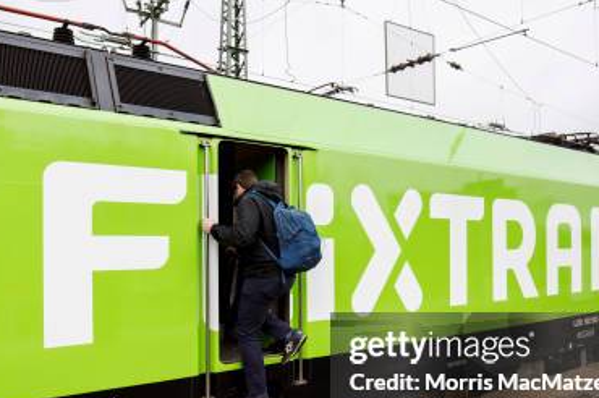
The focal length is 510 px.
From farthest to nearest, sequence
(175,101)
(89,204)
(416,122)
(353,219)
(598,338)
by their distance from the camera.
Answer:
1. (598,338)
2. (416,122)
3. (353,219)
4. (175,101)
5. (89,204)

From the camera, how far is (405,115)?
553 centimetres

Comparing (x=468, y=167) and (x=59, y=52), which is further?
(x=468, y=167)

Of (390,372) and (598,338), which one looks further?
(598,338)

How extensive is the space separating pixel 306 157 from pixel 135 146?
1.51 m

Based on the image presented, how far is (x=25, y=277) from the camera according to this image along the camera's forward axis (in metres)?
2.82

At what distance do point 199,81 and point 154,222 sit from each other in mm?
1315

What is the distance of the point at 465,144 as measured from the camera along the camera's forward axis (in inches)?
236

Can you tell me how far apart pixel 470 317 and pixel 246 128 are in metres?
3.21

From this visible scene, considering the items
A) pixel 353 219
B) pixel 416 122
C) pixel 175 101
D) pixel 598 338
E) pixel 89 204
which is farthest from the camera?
pixel 598 338

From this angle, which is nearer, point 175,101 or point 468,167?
point 175,101

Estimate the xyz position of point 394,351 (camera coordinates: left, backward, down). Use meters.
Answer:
(-0.88, -4.80, 1.45)

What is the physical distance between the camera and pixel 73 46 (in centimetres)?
361

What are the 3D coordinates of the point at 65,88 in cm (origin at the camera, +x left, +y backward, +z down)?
(158, -336, -75)

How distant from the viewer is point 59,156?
3.05 metres

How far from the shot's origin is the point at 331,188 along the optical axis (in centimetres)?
445

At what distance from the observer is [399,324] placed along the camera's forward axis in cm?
483

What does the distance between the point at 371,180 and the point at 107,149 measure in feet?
7.92

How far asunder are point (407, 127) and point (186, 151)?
8.74 feet

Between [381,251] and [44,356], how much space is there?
2.99m

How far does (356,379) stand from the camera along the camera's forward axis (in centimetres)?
457

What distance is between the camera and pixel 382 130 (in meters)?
5.18

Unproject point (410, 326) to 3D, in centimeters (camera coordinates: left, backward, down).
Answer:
(-105, -493, 123)
